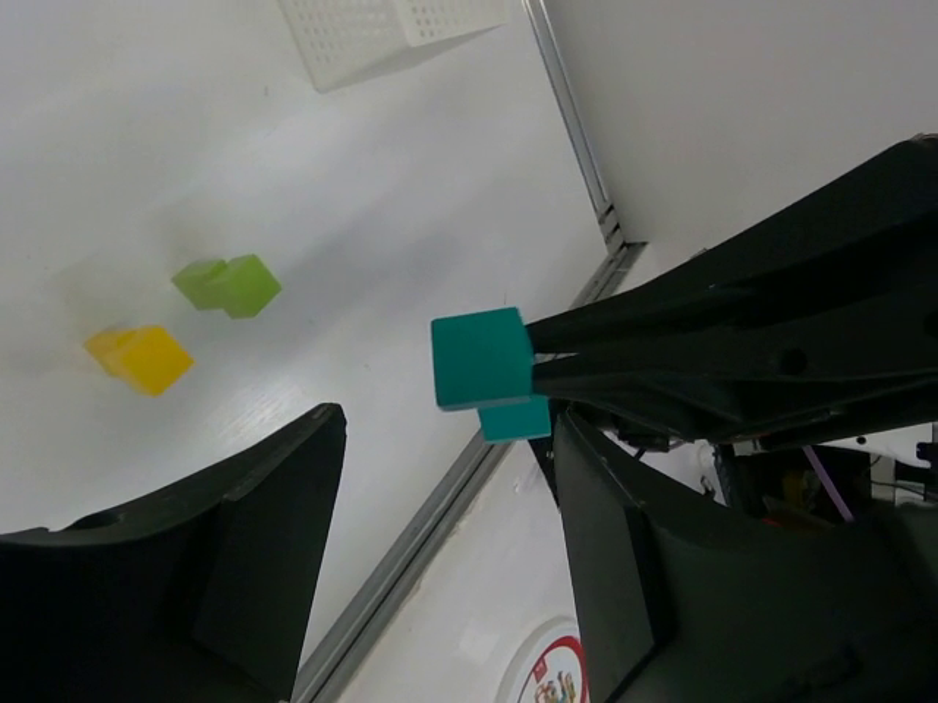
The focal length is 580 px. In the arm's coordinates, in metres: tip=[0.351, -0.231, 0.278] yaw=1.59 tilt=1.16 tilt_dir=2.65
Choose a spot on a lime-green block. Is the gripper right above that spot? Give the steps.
Lime-green block: pixel (245, 286)
Going straight down, the gripper lands at: (115, 397)
Offset right in the image: about 0.038 m
Offset up in the image: about 0.060 m
Image right, in the arm's axes = (cos(yaw), sin(yaw)) = (cos(1.59), sin(1.59)) = (-0.019, 1.000)
Image up, in the arm's axes = (-sin(yaw), cos(yaw)) = (-1.000, -0.019)
Move = offset right * image right + offset up * image up = 0.038 * (-0.019, 1.000) + 0.060 * (-1.000, -0.019) = (-0.061, 0.037) m
Goal = tip + move = (0.351, -0.231) + (-0.061, 0.037) = (0.290, -0.194) m
Distance to move = sqrt((-0.061)^2 + 0.037^2) = 0.071 m
Lined up (within 0.02 m)? 0.071 >= 0.02, so no
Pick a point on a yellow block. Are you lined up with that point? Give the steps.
Yellow block: pixel (144, 358)
Going straight down, the gripper lands at: (115, 397)
Offset right in the image: about -0.010 m (measured in the arm's xy plane; from this camera angle, the point appears right of the landing spot)
Offset up in the image: about 0.021 m
Image right, in the arm's axes = (cos(yaw), sin(yaw)) = (cos(1.59), sin(1.59)) = (-0.019, 1.000)
Image up, in the arm's axes = (-sin(yaw), cos(yaw)) = (-1.000, -0.019)
Move = offset right * image right + offset up * image up = -0.010 * (-0.019, 1.000) + 0.021 * (-1.000, -0.019) = (-0.021, -0.010) m
Goal = tip + move = (0.351, -0.231) + (-0.021, -0.010) = (0.330, -0.241) m
Distance to move = sqrt((-0.021)^2 + (-0.010)^2) = 0.023 m
Lined up (within 0.02 m)? 0.023 >= 0.02, so no
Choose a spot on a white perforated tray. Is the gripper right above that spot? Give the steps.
White perforated tray: pixel (349, 40)
Going straight down, the gripper lands at: (115, 397)
Offset right in the image: about 0.114 m
Offset up in the image: about 0.237 m
Image right, in the arm's axes = (cos(yaw), sin(yaw)) = (cos(1.59), sin(1.59)) = (-0.019, 1.000)
Image up, in the arm's axes = (-sin(yaw), cos(yaw)) = (-1.000, -0.019)
Move = offset right * image right + offset up * image up = 0.114 * (-0.019, 1.000) + 0.237 * (-1.000, -0.019) = (-0.239, 0.109) m
Goal = tip + move = (0.351, -0.231) + (-0.239, 0.109) = (0.112, -0.122) m
Distance to move = sqrt((-0.239)^2 + 0.109^2) = 0.263 m
Lined up (within 0.02 m)? 0.263 >= 0.02, so no
